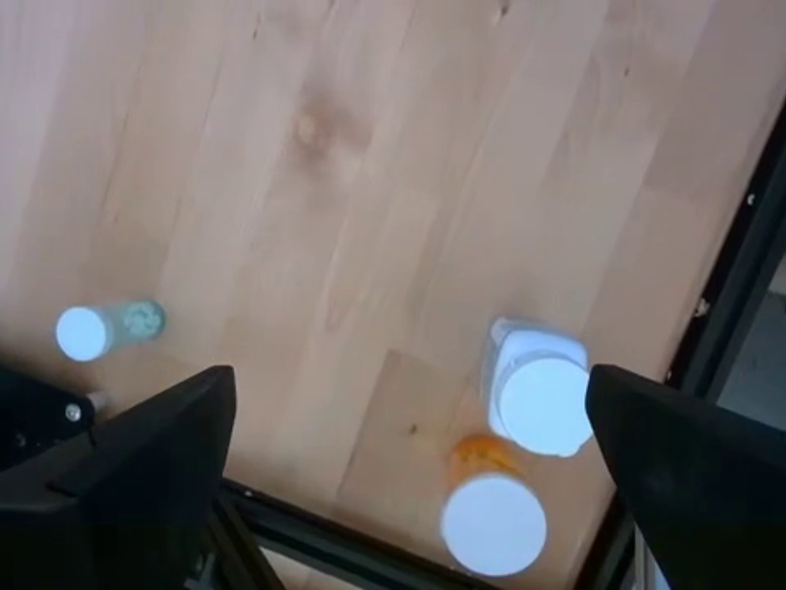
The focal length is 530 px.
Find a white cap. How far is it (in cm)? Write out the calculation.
Position in the image: (493, 517)
Opposite edges: (458, 488), (531, 561)
Span in pixels = √((531 - 458)² + (561 - 488)²) = 103 px
Physical span ≈ 4.5 cm
Distance from the camera = focal length × physical span / span in pixels = 530 × 4.5 / 103 = 23.2 cm
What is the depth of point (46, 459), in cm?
6.6
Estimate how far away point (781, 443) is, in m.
0.071
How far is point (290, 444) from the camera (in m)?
0.312
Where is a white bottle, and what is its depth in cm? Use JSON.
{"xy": [537, 369], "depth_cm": 20.7}
